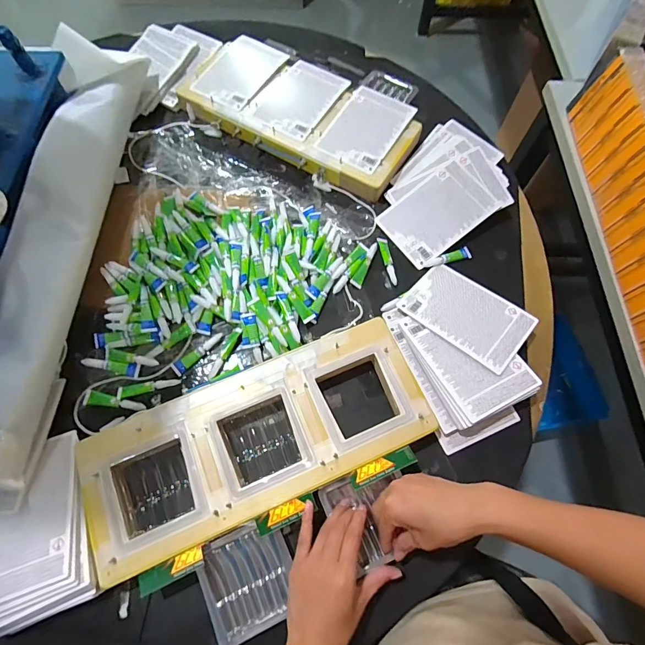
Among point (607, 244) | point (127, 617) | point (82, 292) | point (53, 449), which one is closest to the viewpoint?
point (127, 617)

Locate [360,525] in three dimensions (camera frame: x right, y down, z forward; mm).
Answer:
(41, 222, 413)

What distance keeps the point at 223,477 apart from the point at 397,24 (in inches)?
96.87

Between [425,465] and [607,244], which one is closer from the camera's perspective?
[425,465]

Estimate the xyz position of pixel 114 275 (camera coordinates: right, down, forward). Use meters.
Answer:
(-0.317, -0.071, 0.573)

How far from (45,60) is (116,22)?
6.025 ft

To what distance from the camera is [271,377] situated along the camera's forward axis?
49.4 cm

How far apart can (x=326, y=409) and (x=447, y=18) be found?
230.1 cm

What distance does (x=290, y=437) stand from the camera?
1.554ft

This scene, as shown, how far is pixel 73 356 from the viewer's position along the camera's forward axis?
53.7cm

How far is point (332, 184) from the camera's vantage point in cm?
64.9

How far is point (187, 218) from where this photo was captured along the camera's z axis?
597mm

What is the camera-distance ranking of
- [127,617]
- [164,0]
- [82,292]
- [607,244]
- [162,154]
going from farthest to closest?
[164,0]
[162,154]
[607,244]
[82,292]
[127,617]

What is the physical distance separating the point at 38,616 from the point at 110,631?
3.06 inches

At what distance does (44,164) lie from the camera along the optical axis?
0.509 m

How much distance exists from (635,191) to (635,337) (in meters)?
0.223

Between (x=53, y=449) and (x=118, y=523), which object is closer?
(x=118, y=523)

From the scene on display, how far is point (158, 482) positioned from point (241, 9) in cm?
244.7

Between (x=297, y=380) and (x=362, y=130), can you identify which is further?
(x=362, y=130)

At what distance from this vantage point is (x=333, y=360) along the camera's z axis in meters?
0.508

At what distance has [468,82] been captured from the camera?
194.7cm

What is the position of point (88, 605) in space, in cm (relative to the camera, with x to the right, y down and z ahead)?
(-26.4, 31.9, 42.6)

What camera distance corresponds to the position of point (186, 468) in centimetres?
46.2
